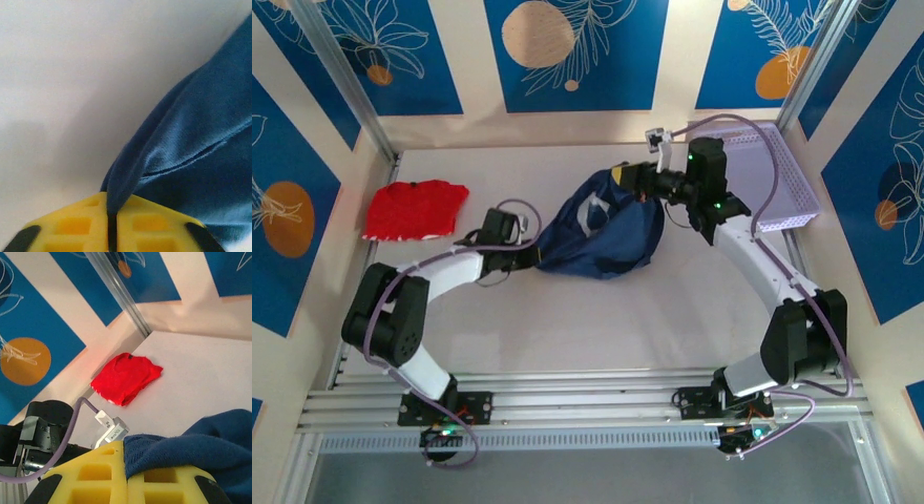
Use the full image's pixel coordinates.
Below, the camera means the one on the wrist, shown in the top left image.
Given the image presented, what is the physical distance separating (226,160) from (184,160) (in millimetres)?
40

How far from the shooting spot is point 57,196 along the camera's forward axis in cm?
12.5

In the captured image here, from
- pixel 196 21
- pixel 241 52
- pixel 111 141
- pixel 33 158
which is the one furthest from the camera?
pixel 196 21

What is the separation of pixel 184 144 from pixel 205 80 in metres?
0.05

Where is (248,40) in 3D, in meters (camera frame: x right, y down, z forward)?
(0.097, -0.068, 0.171)

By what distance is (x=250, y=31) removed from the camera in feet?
0.57

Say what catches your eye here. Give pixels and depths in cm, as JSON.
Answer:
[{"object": "shirt", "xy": [214, 147], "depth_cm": 15.3}]

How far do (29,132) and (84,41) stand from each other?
0.07m

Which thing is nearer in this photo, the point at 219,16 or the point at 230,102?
the point at 230,102

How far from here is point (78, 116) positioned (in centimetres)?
13.4

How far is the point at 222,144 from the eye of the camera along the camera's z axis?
0.513 feet

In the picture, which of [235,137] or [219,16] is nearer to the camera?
[235,137]

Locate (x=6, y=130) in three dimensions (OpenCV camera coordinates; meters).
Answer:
(-0.069, 0.003, 0.114)

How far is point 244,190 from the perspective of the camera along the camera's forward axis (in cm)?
15.7

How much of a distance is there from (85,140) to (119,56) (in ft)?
0.22

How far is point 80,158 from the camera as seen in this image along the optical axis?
13.4 cm

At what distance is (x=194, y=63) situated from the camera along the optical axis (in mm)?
186

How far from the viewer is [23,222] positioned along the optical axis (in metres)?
0.12
